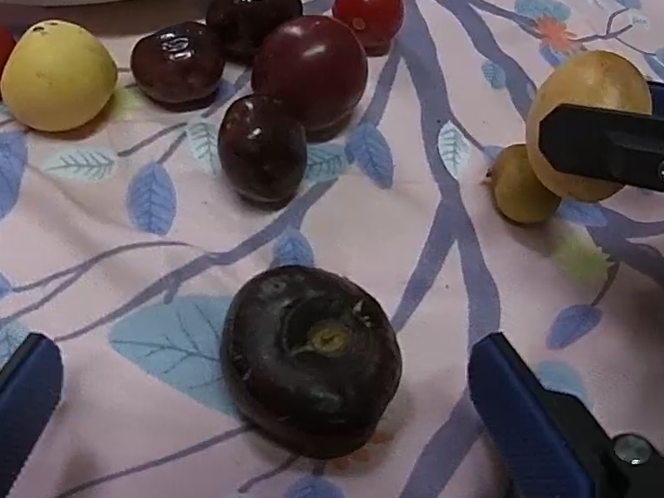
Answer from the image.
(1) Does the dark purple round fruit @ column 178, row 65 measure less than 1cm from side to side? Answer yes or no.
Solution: No
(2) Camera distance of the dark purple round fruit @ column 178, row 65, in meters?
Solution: 0.18m
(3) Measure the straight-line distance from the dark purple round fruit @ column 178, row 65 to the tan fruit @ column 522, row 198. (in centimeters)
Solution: 12cm
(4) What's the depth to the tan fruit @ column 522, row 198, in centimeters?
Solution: 17cm
